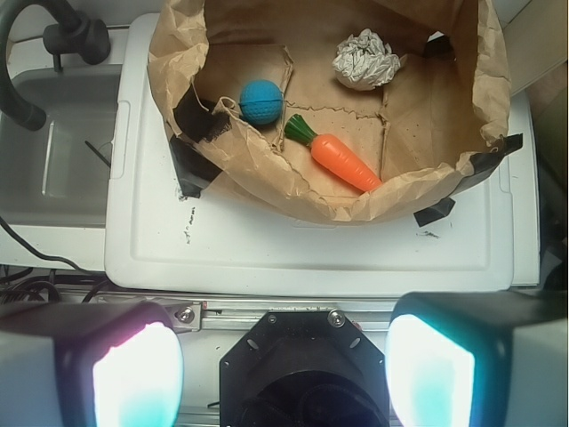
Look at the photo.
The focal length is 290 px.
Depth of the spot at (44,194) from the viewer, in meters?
0.361 m
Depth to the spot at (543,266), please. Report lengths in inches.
11.1 in
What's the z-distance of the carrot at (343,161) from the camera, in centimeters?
26.7 cm
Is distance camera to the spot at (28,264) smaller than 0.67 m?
yes
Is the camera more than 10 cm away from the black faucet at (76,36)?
yes
